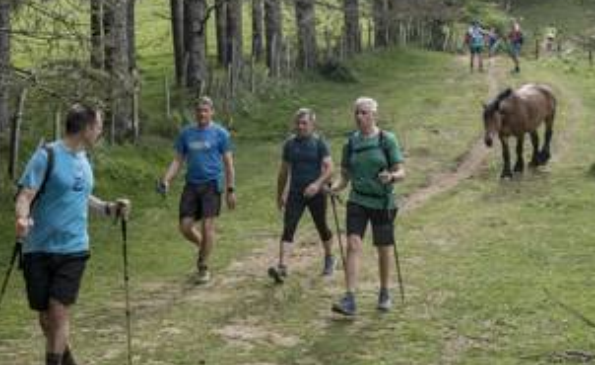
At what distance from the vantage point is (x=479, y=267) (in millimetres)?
12387

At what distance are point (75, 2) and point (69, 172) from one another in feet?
19.0

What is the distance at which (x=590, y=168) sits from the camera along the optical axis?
19.4 metres

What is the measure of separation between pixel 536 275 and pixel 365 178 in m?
3.04

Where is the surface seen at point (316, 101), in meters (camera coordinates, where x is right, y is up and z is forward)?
(0.52, 2.23, 27.65)

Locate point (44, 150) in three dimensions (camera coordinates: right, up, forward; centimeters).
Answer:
(-189, 25, 774)

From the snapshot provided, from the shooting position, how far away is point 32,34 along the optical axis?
11874 millimetres

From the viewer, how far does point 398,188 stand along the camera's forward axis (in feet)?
59.6

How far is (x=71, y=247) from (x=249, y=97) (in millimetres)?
17962

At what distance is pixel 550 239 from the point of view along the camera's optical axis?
13871 mm

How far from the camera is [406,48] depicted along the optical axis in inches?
1751

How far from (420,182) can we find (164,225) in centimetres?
576

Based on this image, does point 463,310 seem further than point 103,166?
No

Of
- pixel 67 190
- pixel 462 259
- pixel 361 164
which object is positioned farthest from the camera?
pixel 462 259

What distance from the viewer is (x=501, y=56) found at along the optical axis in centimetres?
4706

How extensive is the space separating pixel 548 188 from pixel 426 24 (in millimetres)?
35600

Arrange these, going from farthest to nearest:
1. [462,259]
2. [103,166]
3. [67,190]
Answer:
[103,166] → [462,259] → [67,190]

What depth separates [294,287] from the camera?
11491mm

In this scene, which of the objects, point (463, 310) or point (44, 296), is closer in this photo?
point (44, 296)

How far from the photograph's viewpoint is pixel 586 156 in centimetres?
2114

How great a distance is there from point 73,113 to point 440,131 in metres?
17.0

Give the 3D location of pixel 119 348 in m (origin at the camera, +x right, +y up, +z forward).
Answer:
(-1.57, -1.46, 9.22)
